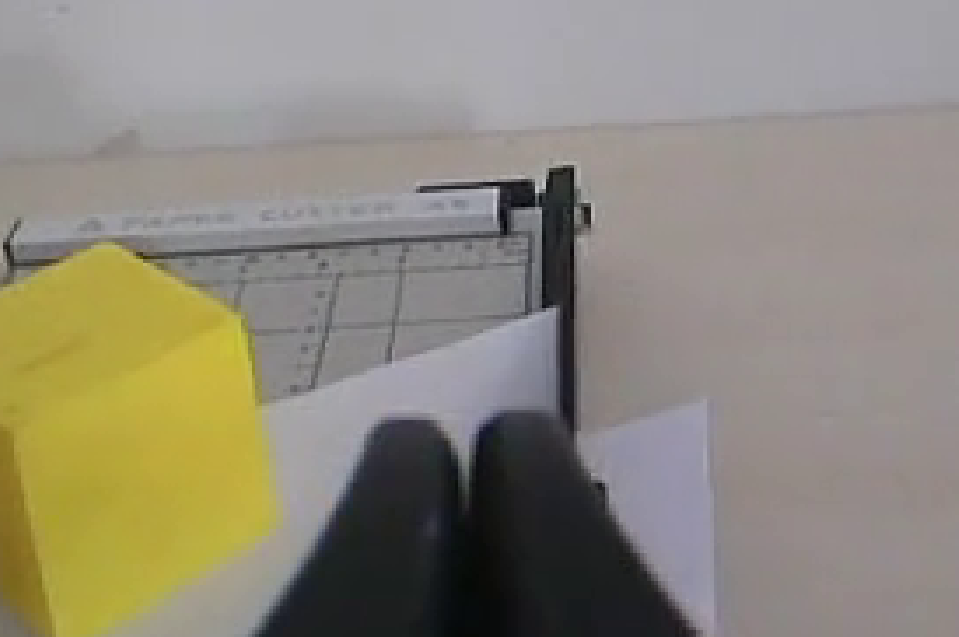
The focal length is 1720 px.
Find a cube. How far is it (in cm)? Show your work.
Pixel: (85, 439)
Endpoints: (28, 278), (170, 598)
Size in the image = sqrt((170 - 28)**2 + (598 - 278)**2) = 350 px
True size ~ 8.4 cm
Depth = focal length * true size / size in the image = 1720 * 8.4 / 350 = 41.3 cm
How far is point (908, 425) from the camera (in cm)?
49.8
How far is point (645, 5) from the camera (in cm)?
68.0
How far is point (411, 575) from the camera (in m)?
0.092
